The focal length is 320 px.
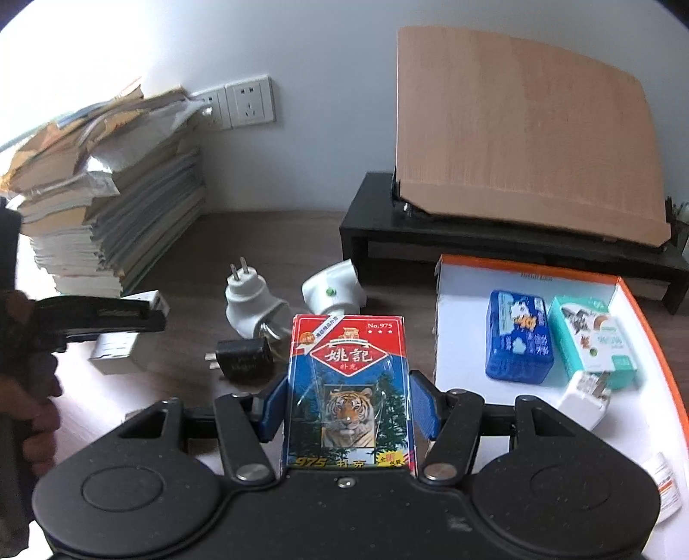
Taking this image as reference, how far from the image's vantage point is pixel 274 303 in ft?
0.98

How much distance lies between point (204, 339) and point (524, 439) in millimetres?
325

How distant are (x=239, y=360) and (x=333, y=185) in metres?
0.36

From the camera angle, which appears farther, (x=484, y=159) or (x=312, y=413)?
(x=484, y=159)

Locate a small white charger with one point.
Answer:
[586,399]

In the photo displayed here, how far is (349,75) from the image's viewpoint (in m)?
0.40

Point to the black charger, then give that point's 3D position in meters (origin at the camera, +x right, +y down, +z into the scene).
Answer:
(241, 358), at (-0.090, 0.048, 0.262)

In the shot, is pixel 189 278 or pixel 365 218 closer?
pixel 365 218

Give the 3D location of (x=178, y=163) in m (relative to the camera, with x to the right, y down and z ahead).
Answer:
(-0.295, -0.242, 0.471)

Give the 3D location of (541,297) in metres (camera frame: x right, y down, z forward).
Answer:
(0.212, -0.004, 0.305)

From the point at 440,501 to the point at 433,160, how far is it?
1.143 feet

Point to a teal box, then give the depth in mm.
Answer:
[592, 340], 232 mm

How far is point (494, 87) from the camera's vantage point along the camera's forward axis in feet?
0.97

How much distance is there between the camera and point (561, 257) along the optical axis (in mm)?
306

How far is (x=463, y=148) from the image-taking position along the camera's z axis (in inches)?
12.49

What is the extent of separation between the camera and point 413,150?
13.00 inches

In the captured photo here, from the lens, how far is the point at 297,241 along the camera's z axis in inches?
18.32

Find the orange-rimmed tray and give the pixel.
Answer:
(452, 310)

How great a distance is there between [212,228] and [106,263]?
0.729ft

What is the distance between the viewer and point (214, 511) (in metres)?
0.04

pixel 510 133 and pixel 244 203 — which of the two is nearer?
pixel 510 133

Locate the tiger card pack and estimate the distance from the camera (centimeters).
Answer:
(349, 384), 13.2 centimeters

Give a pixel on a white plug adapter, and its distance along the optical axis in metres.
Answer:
(250, 302), 0.284 metres
